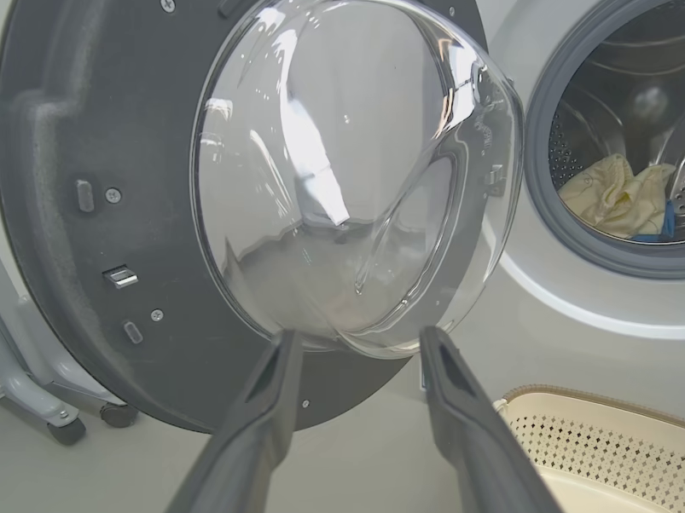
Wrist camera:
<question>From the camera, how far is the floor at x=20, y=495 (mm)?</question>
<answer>490 millimeters</answer>
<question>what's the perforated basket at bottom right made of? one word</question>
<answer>plastic</answer>
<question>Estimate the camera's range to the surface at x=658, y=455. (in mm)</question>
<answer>474 millimeters</answer>
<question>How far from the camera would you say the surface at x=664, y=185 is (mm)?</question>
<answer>573 millimeters</answer>
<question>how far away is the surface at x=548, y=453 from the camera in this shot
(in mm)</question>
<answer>579 millimeters</answer>
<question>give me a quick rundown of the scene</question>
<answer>A front-loading washing machine fills most of the view, its round door with a clear bowl swung out to the left. Some cream and blue fabric is in the drum at right, and a cream basket with small holes sits below it. Two grey gripper fingers reach in from the bottom, and there are castor wheels at lower left.</answer>
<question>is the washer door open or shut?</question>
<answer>wide open</answer>
